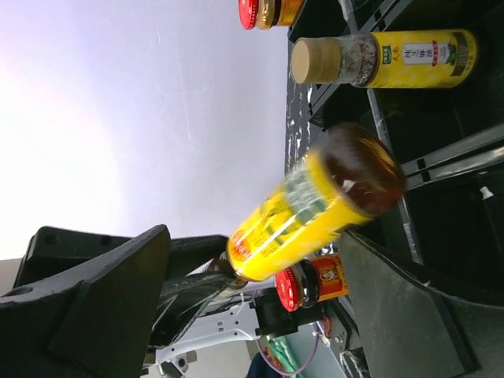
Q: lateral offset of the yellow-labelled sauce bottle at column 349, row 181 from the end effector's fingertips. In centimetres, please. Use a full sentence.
I need to move sideways to line up with the yellow-labelled sauce bottle at column 349, row 181, and the move is 4.0 cm right.
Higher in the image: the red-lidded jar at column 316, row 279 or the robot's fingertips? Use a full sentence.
The robot's fingertips are higher in the image.
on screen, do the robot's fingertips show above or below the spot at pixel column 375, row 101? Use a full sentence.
The robot's fingertips appear below the spot at pixel column 375, row 101 in the frame.
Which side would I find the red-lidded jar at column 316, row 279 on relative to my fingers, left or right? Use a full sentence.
In this image, the red-lidded jar at column 316, row 279 sits on the gripper's right.
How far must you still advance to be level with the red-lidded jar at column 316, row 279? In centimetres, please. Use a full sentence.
Along where the gripper points, the separation between its tips and the red-lidded jar at column 316, row 279 is 8.9 cm.
